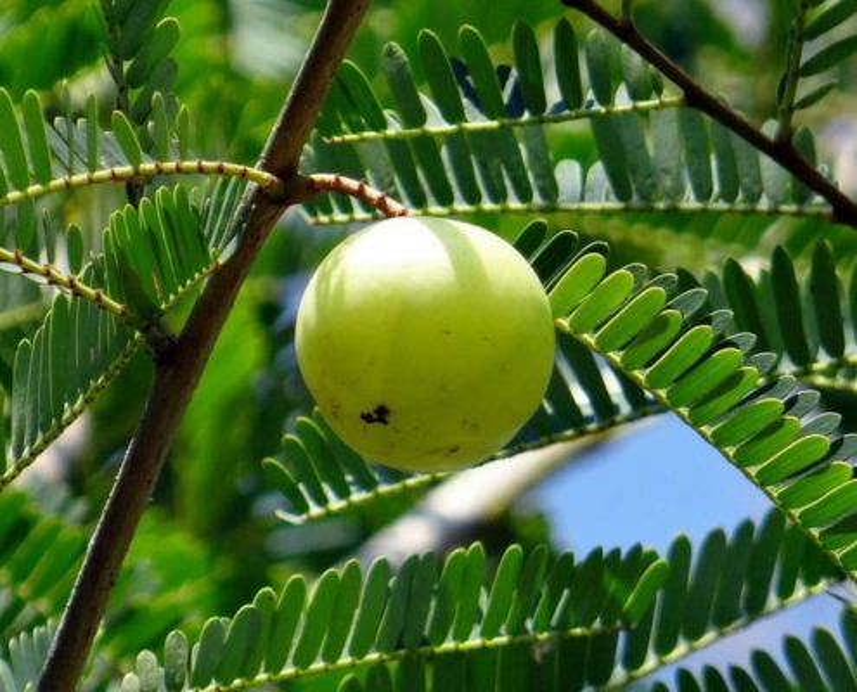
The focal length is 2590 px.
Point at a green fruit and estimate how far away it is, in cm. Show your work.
Position in the image: (425, 343)
Edges: (312, 279), (537, 405)
Apparent span = sqrt((537 - 312)**2 + (405 - 279)**2) = 258 px
True span ~ 3.0 cm
Depth = focal length * true span / apparent span = 2590 * 3.0 / 258 = 30.1 cm
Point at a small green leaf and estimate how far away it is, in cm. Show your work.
Position in the image: (788, 307)
Edges: (778, 246), (800, 364)
Apparent span = sqrt((800 - 778)**2 + (364 - 246)**2) = 120 px
True span ~ 1.7 cm
Depth = focal length * true span / apparent span = 2590 * 1.7 / 120 = 36.7 cm
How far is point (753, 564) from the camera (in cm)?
36.3
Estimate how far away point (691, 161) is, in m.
0.383
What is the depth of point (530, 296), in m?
0.304
